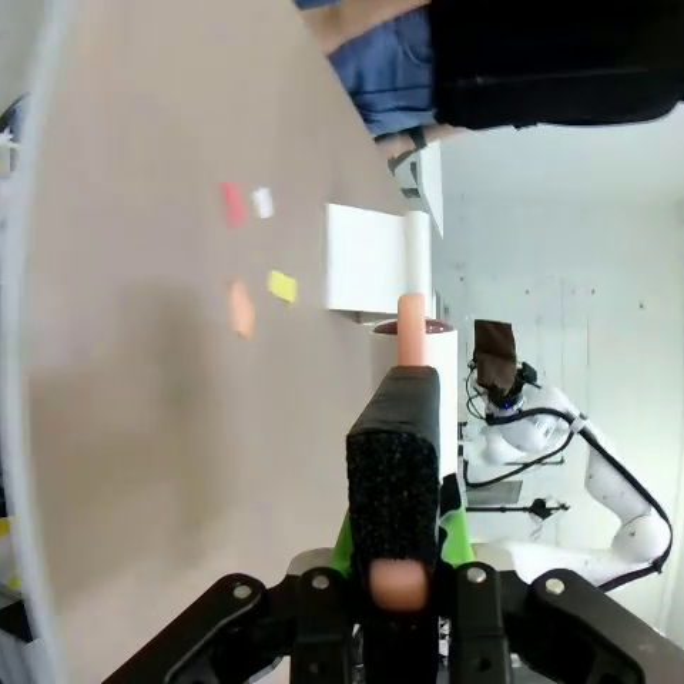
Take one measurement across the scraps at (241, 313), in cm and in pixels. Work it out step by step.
Actual size ≈ 3.5 cm
Edge pixels: (241, 281), (241, 337)
Apparent size = 337 - 281 = 56 px
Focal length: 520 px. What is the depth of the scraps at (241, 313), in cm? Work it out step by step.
Distance = focal length * actual size / apparent size = 520 * 3.5 / 56 = 32.5 cm
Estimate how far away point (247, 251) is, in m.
0.320
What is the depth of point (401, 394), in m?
0.127
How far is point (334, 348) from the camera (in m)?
0.501
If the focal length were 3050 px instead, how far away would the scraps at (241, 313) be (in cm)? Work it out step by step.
Distance = focal length * actual size / apparent size = 3050 * 3.5 / 56 = 190.6 cm
